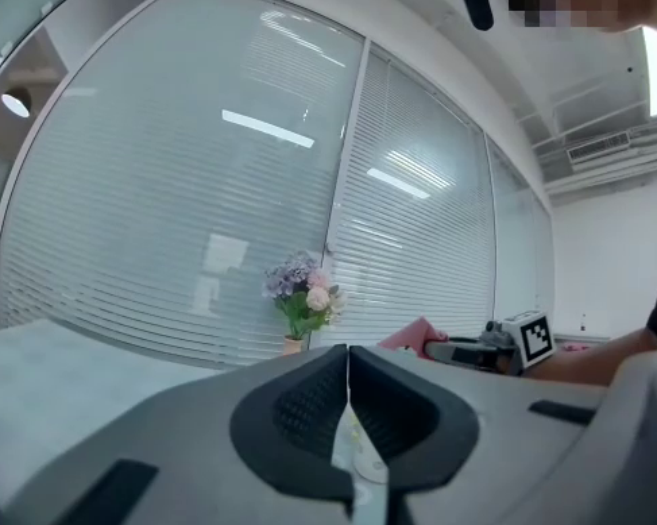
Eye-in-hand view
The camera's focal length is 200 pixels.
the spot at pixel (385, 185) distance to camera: 28.5 inches
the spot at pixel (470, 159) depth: 40.1 inches
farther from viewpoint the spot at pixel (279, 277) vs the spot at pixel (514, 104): the spot at pixel (514, 104)
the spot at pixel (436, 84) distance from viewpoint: 36.0 inches
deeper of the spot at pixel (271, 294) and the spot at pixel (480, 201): the spot at pixel (480, 201)
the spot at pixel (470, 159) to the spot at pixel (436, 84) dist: 21.7 inches
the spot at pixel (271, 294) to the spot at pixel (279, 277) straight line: 1.7 inches
